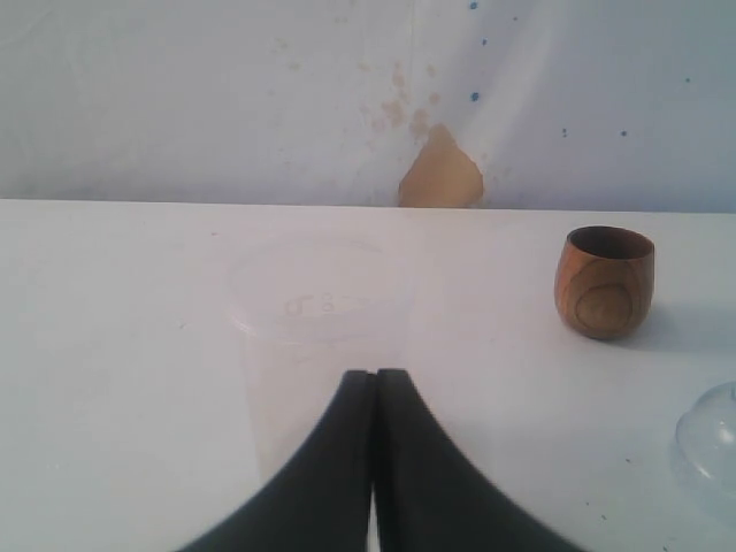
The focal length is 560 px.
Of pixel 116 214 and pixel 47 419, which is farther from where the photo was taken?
pixel 116 214

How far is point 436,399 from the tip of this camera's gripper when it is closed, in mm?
303

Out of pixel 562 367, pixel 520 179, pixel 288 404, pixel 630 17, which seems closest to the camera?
pixel 288 404

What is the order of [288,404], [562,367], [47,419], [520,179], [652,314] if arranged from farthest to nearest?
[520,179], [652,314], [562,367], [47,419], [288,404]

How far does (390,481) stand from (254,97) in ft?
2.346

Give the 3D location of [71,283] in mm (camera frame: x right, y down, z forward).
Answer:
(-296, 32, 572)

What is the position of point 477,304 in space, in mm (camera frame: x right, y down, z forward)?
(104, 50, 531)

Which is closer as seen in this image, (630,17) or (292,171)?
(630,17)

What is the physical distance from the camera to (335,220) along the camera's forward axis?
0.723 m

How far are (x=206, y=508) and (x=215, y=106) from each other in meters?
0.553

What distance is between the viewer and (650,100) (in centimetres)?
71.5

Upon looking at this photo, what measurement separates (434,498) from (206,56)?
73.9cm

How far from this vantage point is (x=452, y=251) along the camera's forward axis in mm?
636

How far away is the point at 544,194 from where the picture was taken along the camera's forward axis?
0.780 meters

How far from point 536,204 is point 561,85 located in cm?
15.9

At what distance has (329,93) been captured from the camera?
0.737 meters

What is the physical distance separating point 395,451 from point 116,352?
43.5cm

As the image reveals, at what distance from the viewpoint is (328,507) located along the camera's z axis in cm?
6.8

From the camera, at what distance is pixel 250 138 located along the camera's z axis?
76.9 cm

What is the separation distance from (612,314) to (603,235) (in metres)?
0.078

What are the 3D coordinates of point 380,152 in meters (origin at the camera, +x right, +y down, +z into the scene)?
(0.017, -0.134, 0.770)

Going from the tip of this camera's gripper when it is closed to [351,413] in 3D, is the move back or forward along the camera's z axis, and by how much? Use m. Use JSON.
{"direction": "back", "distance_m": 0.025}

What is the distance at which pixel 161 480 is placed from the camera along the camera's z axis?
34.5 cm

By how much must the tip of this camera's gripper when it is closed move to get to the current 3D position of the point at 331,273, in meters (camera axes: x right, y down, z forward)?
(-0.021, -0.020, 0.185)

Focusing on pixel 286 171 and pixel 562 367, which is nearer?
pixel 562 367

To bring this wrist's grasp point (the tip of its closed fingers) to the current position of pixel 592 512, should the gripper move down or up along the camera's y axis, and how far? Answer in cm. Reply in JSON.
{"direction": "down", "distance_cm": 11.5}

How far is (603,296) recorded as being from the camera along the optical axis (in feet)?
1.452
